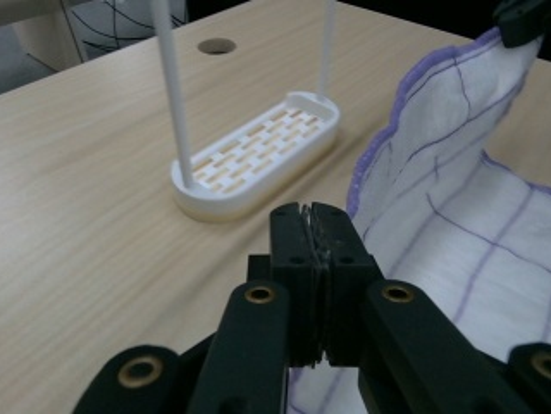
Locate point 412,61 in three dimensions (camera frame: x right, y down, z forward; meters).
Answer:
(0.168, -0.178, 0.456)

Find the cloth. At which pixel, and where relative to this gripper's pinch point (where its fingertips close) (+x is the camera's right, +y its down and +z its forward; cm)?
[503,250], offset (15.0, 2.3, 14.6)

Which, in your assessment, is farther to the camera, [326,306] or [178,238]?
[178,238]

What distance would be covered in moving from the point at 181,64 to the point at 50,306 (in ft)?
1.030

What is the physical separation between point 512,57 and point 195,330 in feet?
0.846

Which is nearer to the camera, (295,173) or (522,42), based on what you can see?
(522,42)

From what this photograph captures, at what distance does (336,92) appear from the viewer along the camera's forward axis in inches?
15.77

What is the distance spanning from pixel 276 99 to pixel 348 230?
0.318 metres

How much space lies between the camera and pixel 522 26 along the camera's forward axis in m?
0.226

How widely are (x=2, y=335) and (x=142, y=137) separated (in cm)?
19.1

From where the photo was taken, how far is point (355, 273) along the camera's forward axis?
78mm

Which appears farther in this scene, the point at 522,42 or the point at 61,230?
the point at 61,230

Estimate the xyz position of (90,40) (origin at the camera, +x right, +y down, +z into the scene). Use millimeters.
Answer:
(-927, -833, 1862)

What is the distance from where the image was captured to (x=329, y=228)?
94mm

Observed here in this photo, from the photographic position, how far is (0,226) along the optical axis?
0.263m

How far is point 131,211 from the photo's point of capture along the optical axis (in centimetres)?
27.7

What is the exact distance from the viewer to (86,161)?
0.314 metres

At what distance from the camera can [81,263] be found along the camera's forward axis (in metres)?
0.244
